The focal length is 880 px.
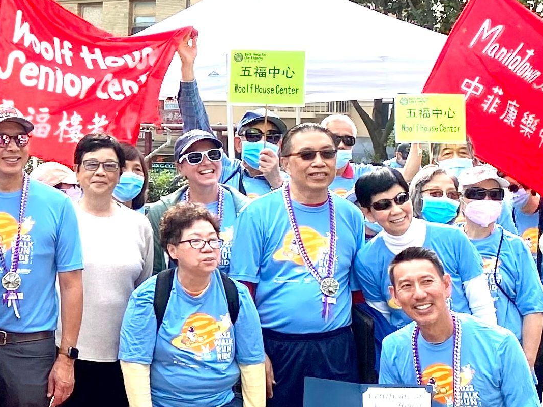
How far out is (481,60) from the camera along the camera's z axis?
21.1 feet

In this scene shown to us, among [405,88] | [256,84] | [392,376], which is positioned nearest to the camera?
[392,376]

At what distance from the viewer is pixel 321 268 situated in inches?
162

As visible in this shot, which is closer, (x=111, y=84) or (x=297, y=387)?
(x=297, y=387)

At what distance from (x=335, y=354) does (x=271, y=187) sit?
1.94 m

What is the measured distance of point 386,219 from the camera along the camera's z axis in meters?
4.16

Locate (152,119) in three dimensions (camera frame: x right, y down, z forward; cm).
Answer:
(-84, -59, 619)

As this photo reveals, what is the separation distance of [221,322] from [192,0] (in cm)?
2776

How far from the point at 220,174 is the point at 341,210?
1124 millimetres

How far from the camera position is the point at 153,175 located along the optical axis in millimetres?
15415

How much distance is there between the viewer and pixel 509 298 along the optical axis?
4741 mm

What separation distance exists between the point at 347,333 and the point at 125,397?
4.10 feet

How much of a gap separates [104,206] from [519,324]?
230 cm

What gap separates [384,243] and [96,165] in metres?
1.47

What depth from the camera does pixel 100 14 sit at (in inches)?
1276

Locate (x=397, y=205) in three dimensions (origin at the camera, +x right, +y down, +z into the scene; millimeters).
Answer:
(594, 11, 4150)

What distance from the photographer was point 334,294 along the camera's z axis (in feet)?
13.5

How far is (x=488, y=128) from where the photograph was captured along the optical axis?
20.7ft

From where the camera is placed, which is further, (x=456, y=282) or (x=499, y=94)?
(x=499, y=94)

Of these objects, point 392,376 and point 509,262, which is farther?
point 509,262

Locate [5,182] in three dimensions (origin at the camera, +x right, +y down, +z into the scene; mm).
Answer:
(-1230, -98, 4071)

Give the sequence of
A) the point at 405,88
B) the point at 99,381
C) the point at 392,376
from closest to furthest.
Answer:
the point at 392,376 → the point at 99,381 → the point at 405,88

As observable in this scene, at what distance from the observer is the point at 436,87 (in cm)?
657
